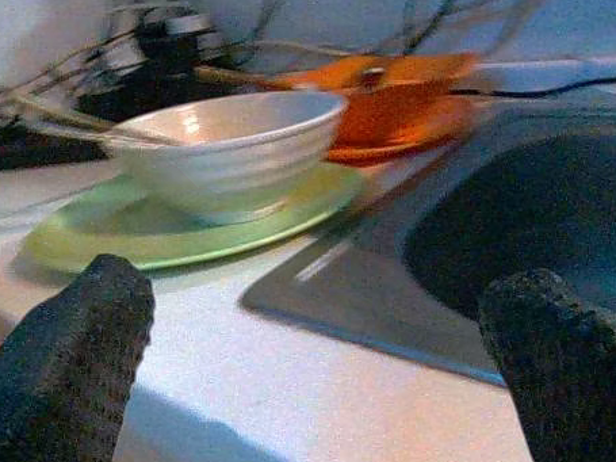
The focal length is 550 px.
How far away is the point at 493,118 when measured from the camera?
1.744ft

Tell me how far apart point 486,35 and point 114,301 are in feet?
1.95

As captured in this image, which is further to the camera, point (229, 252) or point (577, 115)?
point (577, 115)

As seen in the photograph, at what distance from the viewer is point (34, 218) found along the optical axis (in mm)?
450

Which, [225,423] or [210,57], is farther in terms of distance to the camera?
[210,57]

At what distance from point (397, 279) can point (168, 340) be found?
115 mm

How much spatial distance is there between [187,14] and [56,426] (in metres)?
0.84

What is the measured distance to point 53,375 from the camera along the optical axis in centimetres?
6.2

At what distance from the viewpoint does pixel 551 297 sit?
0.281 feet

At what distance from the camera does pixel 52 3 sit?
800 millimetres

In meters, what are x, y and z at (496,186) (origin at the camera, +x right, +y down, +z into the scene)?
(0.151, -0.036, 0.448)

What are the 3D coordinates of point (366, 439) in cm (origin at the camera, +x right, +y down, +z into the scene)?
(1.9, 6.9, 17.9)

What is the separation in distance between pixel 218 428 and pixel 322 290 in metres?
0.09

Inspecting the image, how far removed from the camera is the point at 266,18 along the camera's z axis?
75.2 centimetres

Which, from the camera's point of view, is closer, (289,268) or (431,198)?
(289,268)

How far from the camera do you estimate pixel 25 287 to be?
327 millimetres

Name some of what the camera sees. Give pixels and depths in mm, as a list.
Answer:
- plate (179, 221): 372 mm

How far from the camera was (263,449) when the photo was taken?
0.605 feet
